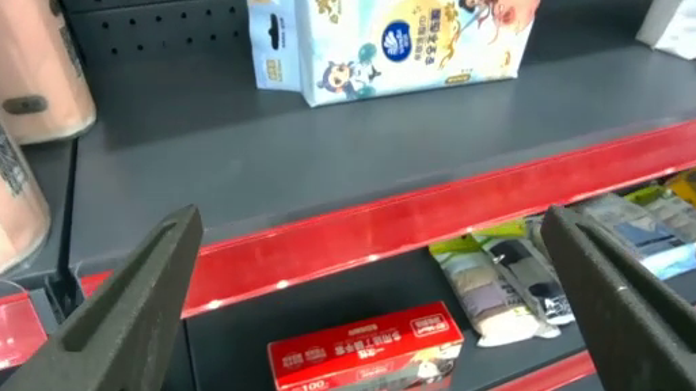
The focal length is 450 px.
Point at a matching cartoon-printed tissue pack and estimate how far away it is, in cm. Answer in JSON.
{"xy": [390, 33], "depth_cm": 35.5}
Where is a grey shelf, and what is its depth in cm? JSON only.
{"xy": [315, 150], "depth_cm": 33.7}
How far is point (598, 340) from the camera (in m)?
0.103
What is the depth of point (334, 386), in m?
0.543
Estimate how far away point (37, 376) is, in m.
0.075
